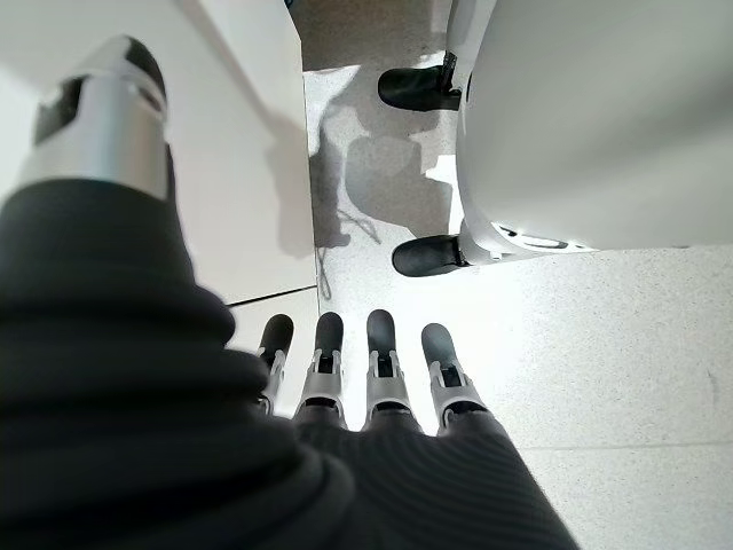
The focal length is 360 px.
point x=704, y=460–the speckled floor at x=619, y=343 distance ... 22.2 centimetres
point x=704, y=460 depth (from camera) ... 58.5 centimetres
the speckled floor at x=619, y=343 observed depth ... 60.7 centimetres
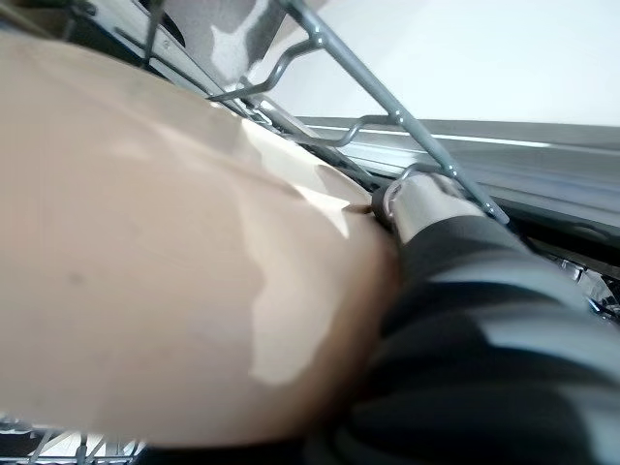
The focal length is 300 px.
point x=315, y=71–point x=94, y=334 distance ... 40.0 centimetres
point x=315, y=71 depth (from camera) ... 37.8 centimetres
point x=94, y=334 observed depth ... 5.2 centimetres
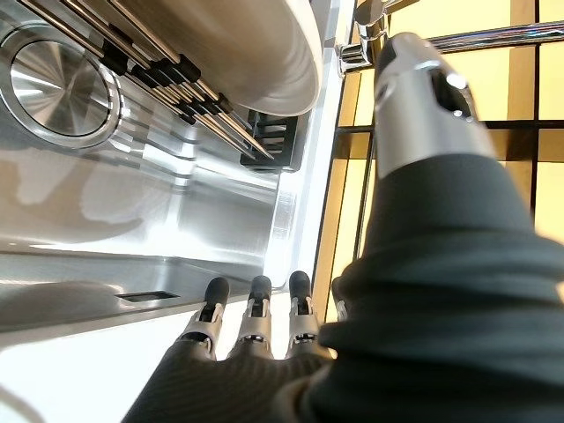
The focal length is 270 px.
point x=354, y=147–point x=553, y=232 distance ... 30.6 centimetres
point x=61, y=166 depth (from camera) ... 32.5 centimetres
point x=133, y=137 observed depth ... 39.8 centimetres
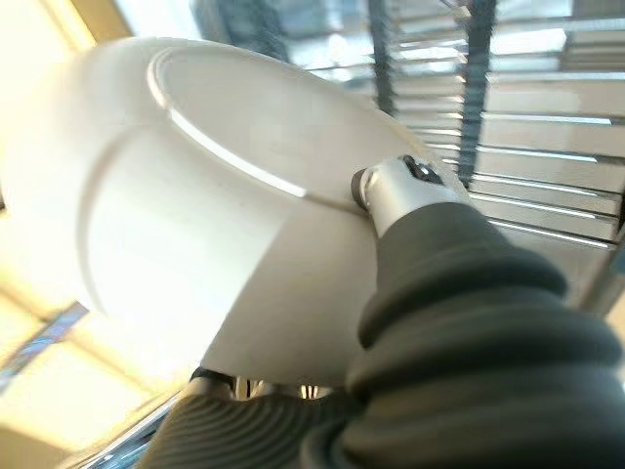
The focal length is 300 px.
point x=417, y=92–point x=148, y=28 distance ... 29.9 centimetres
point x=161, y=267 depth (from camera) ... 7.8 centimetres
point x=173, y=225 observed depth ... 7.8 centimetres
